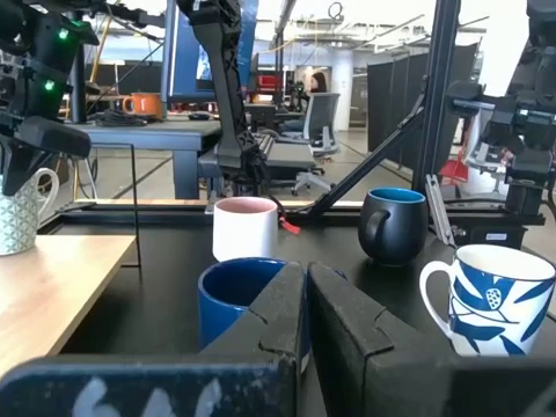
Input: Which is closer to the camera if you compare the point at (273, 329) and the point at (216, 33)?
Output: point at (273, 329)
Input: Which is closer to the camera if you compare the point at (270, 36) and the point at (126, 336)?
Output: point at (126, 336)
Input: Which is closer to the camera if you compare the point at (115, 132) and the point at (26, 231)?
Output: point at (26, 231)
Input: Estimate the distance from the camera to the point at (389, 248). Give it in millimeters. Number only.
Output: 565
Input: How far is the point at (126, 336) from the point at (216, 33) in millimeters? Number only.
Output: 464
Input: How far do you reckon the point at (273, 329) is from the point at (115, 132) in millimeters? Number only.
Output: 1149
